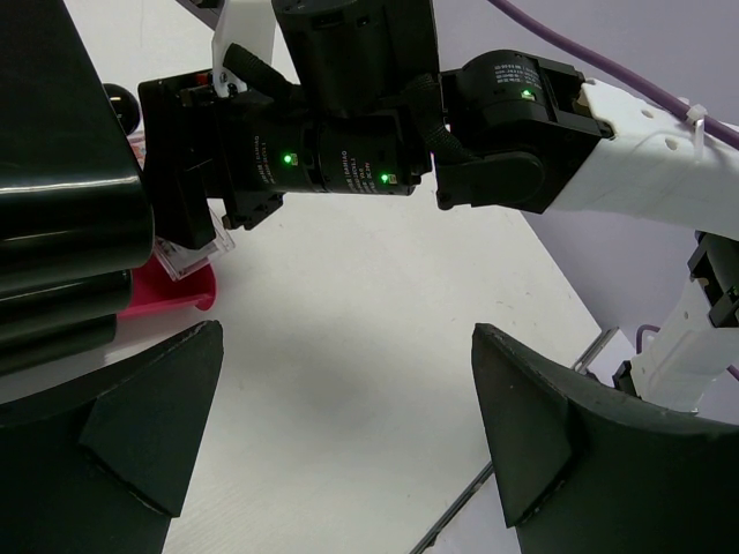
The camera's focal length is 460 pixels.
Of the pair the spot at pixel 222,305 and the spot at pixel 628,66, the one farther out is the spot at pixel 628,66.
Of the pair the spot at pixel 427,294 and the spot at pixel 189,453, the one farther out is the spot at pixel 427,294.
Of the pair the spot at pixel 46,232 and the spot at pixel 337,300, the one farther out is the spot at pixel 337,300.
From where the picture was taken, the spot at pixel 148,498 is about 10.0 centimeters away.
The real-world distance between the spot at pixel 628,66 and the spot at pixel 222,305 is approximately 73.7 centimeters.
Straight-line distance, the spot at pixel 189,453 to the spot at pixel 148,498: 2.3 centimeters.
